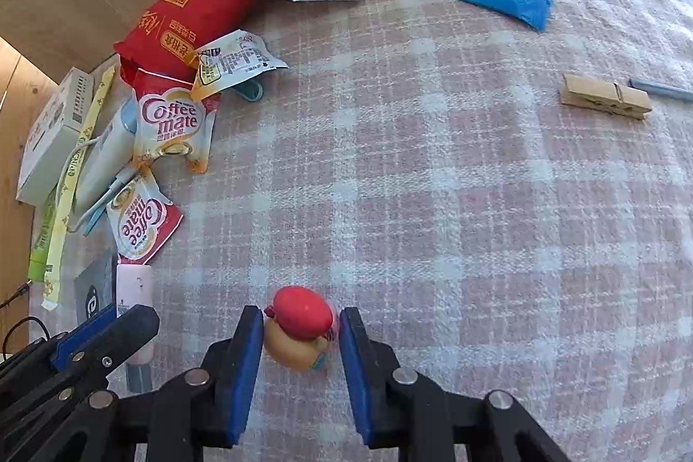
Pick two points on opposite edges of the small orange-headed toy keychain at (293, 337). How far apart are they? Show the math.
True size ≈ 3.0 cm
Opposite edges: (282, 364), (314, 291)
Size in the image = √((314 − 282)² + (364 − 291)²) = 80 px
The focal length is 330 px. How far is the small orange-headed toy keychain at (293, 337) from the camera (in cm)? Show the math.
Distance from the camera = focal length × true size / size in the image = 330 × 3.0 / 80 = 12.4 cm
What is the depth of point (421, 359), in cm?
12.5
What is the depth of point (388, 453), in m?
0.122
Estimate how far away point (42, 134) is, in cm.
27.8
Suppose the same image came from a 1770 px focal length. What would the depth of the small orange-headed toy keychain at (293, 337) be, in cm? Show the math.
Distance from the camera = focal length × true size / size in the image = 1770 × 3.0 / 80 = 66.4 cm
